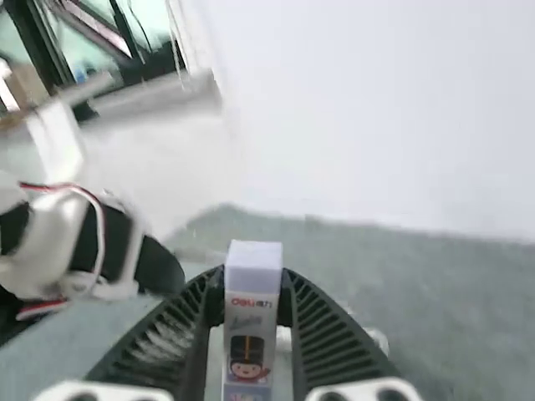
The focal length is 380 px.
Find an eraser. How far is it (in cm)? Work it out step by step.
Location: (252, 313)
Opposite edges: (224, 320), (275, 321)
Size in the image = √((275 - 224)² + (321 - 320)²) = 51 px
True size ≈ 1.6 cm
Distance from the camera = focal length · true size / size in the image = 380 · 1.6 / 51 = 11.9 cm
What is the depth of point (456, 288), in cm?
38.9
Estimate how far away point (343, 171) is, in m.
0.550
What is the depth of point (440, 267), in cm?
42.3
